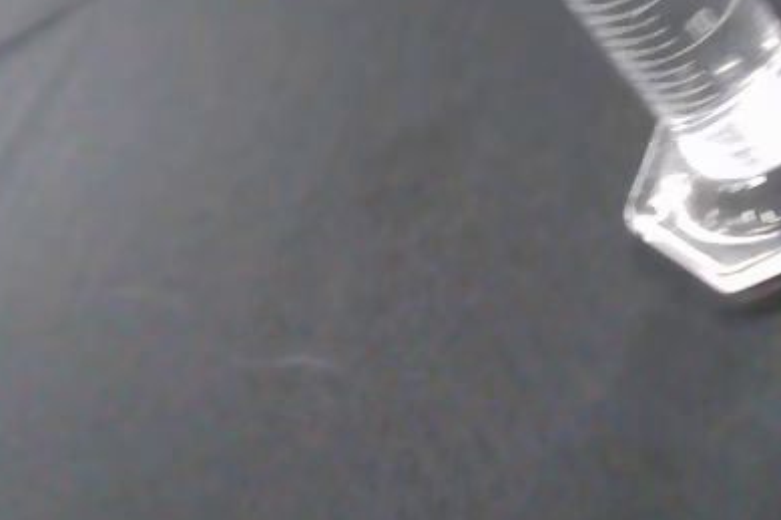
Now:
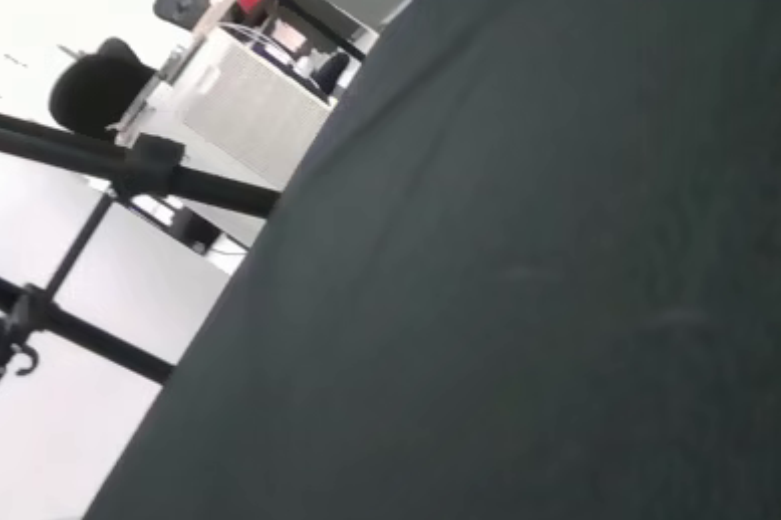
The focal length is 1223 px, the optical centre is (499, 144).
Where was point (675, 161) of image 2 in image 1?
[301, 210]
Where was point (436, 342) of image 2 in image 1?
[44, 353]
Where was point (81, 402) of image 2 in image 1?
out of view
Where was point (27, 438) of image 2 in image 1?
out of view
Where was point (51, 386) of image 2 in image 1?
out of view
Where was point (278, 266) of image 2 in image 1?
out of view
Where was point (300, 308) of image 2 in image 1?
out of view
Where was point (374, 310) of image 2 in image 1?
out of view
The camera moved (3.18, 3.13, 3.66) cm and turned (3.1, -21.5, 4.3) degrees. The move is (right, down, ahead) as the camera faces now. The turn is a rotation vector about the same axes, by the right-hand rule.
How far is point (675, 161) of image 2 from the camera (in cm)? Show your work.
In image 1: (301, 210)
Lens distortion: small
With the camera's turn undone = (301, 210) rotated by (-3.1, 21.5, -4.3) degrees = (774, 276)
Shift in y = 276 - 161 = 115 px
Pixels from centre = 276 - 144 = 132 px
Depth = (focal length × move down - pixels from centre × move ahead) / shift = (1223 × 3.13 - 132 × 3.66) / 115 = (3827.99 - 483.12) / 115 = 3344.87 / 115 = 29.1 cm
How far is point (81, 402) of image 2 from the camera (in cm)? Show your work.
In image 1: out of view, so can't triangulate
Depth by eye ≈ 222.3 cm
